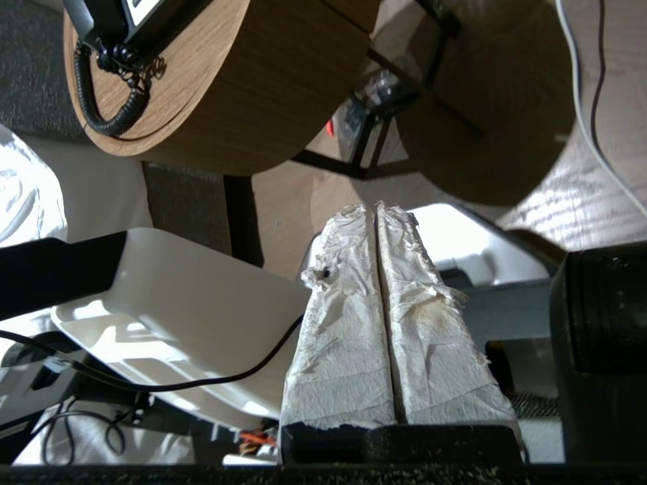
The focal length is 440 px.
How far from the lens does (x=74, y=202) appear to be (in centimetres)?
81.9

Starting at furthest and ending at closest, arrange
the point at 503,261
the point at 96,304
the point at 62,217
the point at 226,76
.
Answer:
the point at 62,217
the point at 503,261
the point at 226,76
the point at 96,304

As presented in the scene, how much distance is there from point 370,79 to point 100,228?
25.47 inches

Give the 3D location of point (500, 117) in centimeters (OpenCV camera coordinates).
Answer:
(33.3, -23.5, 80.5)

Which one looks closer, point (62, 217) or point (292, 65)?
point (292, 65)

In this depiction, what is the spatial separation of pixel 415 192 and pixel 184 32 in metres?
0.619

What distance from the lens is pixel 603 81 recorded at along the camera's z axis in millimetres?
696

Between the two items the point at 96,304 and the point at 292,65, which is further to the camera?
the point at 292,65

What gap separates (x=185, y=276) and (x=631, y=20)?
78.3 centimetres

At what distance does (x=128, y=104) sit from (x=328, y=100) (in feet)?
0.670

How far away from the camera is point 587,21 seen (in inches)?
27.93

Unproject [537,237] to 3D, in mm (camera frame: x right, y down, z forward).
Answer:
(385, -9, 769)

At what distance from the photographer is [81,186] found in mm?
850

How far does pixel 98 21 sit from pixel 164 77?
0.075m

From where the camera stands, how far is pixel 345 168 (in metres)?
0.925

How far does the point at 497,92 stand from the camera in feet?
2.653

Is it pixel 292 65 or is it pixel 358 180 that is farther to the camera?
pixel 358 180

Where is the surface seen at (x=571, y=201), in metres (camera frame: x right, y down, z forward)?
(0.427, -0.070, 0.731)

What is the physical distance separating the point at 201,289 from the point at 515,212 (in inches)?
26.00

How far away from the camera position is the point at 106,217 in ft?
2.870

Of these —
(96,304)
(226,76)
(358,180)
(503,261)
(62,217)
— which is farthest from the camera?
(358,180)

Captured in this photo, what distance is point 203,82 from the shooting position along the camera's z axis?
1.224 feet

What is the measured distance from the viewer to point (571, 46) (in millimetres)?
725
